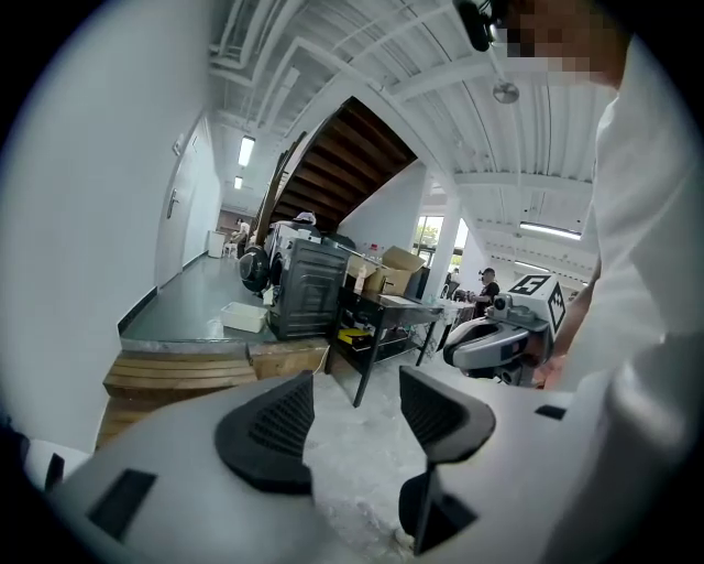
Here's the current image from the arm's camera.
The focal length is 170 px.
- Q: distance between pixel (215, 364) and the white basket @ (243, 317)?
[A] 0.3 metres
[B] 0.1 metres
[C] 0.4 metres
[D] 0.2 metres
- [C]
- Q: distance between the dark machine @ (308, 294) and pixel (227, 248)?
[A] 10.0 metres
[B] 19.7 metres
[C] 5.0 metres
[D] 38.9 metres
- [C]
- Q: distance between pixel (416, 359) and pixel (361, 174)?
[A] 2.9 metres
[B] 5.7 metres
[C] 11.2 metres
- [A]
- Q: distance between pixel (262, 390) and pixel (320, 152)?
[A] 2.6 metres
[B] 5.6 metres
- [A]
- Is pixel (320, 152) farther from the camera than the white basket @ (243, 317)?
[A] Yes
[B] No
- [A]
